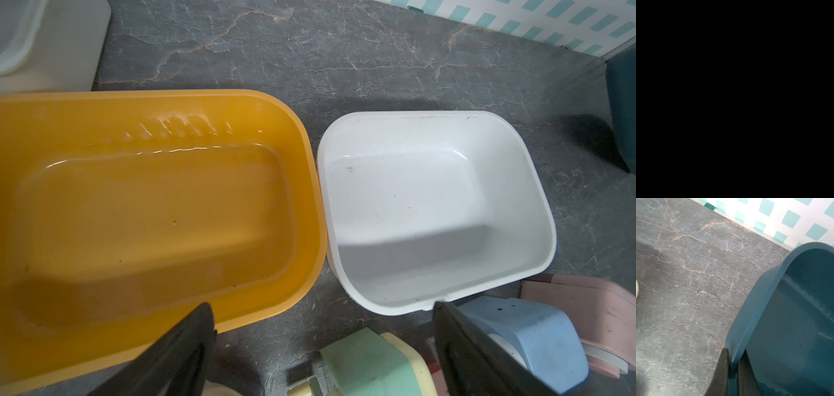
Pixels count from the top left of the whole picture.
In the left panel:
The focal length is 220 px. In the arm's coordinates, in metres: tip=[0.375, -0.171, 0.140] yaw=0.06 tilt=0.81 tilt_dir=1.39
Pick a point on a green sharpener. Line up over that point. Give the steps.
Green sharpener: at (368, 363)
Spot straight below the gripper: (297, 298)
Offset right in the image ≈ 0.051 m
Offset up in the image ≈ -0.041 m
Image right, in the arm's axes = (cos(yaw), sin(yaw)) = (cos(0.06), sin(0.06)) = (0.998, 0.060)
Image up, in the arm's axes = (-sin(yaw), cos(yaw)) = (-0.060, 0.998)
Move = offset right · image right + offset up · image up = 0.051 · (0.998, 0.060) + (-0.041) · (-0.060, 0.998) = (0.053, -0.038) m
Target = tip + move = (0.375, -0.171) + (0.053, -0.038) = (0.428, -0.209) m
Distance to move = √(0.053² + (-0.038)²) = 0.065 m
Lined up before moving (within 0.02 m)? 0.065 ≥ 0.02, so no
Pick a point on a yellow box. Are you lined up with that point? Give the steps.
Yellow box: at (155, 211)
Spot straight below the gripper: (297, 298)
Offset right in the image ≈ -0.122 m
Offset up in the image ≈ 0.064 m
Image right, in the arm's axes = (cos(yaw), sin(yaw)) = (cos(0.06), sin(0.06)) = (0.998, 0.060)
Image up, in the arm's axes = (-sin(yaw), cos(yaw)) = (-0.060, 0.998)
Move = offset right · image right + offset up · image up = -0.122 · (0.998, 0.060) + 0.064 · (-0.060, 0.998) = (-0.126, 0.057) m
Target = tip + move = (0.375, -0.171) + (-0.126, 0.057) = (0.249, -0.114) m
Distance to move = √((-0.126)² + 0.057²) = 0.138 m
Lined up (within 0.02 m)? 0.138 ≥ 0.02, so no
